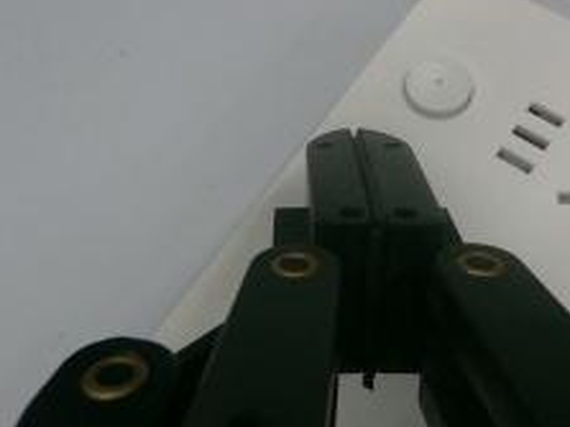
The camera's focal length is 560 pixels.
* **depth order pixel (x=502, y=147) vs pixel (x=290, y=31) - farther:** Pixel (x=290, y=31).
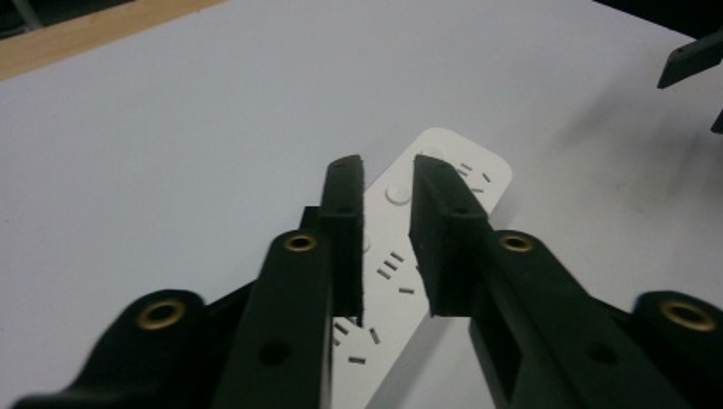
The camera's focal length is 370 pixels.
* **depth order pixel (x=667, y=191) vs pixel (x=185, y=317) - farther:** Pixel (x=667, y=191).
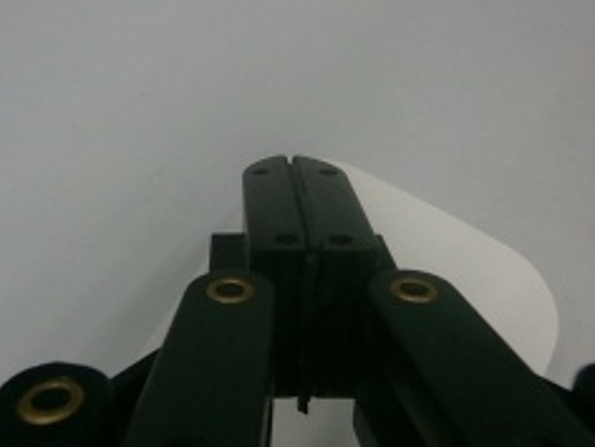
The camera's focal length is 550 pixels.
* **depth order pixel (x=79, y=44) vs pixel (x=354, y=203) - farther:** Pixel (x=79, y=44).
